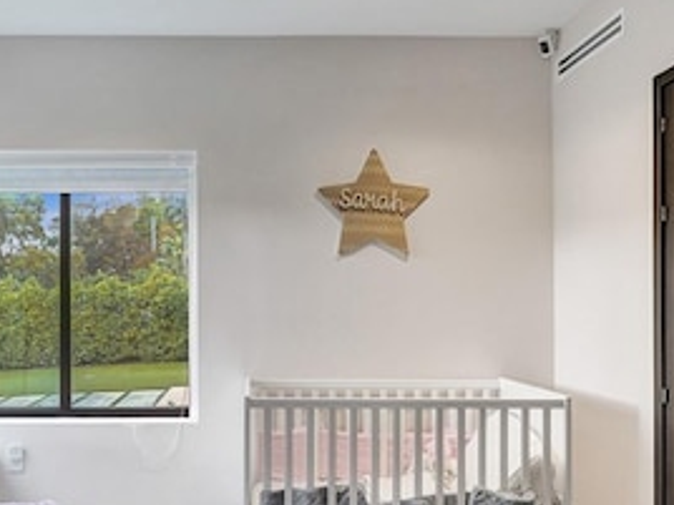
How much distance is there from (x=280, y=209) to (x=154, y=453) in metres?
1.39

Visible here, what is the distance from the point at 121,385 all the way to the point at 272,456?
1054 millimetres

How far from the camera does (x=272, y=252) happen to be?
151 inches

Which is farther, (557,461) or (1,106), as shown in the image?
(1,106)

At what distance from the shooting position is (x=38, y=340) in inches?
152

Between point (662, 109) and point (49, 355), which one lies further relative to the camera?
point (49, 355)

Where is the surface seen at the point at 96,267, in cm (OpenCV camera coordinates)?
(-127, 8, 392)

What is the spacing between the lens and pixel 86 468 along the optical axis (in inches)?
146

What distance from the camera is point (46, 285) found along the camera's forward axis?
3.89m

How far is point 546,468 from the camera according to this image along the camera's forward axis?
3070 mm

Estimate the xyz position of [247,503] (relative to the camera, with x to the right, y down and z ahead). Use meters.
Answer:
(-0.36, 1.00, 2.94)

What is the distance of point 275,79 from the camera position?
3891 mm

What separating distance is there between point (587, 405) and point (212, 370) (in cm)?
176

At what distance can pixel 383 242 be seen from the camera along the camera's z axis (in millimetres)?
3892

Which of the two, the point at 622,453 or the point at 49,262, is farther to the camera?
the point at 49,262

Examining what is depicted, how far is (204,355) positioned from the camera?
377 cm

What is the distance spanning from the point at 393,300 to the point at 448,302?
0.28m

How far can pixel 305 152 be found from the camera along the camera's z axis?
3.89 meters

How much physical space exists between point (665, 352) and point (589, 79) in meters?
1.33

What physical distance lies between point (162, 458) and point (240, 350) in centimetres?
68

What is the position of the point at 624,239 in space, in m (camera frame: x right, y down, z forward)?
(1.15, -0.04, 3.26)
